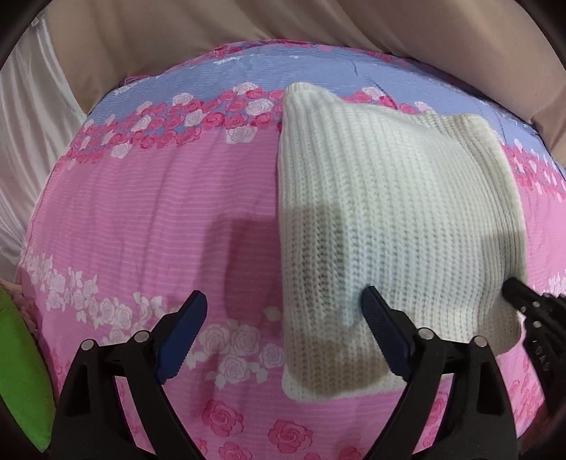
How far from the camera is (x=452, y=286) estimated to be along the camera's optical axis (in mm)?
113

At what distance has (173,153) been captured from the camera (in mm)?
215

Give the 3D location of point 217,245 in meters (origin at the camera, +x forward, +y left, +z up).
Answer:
(0.171, 0.053, -0.011)

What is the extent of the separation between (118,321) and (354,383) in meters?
0.194

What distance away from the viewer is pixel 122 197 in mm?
192

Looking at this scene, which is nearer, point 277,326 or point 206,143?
point 277,326

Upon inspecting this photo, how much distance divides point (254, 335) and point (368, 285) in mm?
89

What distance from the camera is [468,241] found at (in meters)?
0.113

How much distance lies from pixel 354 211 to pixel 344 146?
50 mm

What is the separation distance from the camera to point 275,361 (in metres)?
0.140

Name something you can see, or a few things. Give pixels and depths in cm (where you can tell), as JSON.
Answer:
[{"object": "pillow", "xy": [21, 371]}, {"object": "bedspread", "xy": [159, 212], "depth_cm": 18.3}, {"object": "knit garment", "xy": [389, 219], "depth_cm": 12.1}]

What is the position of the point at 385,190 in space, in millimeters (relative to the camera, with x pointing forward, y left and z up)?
(126, -64, 26)

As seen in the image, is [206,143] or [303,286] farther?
[206,143]

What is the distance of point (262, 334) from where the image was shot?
0.486ft

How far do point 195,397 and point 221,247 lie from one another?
0.129 meters

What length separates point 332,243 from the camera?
0.407 feet

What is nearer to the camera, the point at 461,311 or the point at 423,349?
the point at 423,349

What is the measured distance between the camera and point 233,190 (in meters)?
0.191
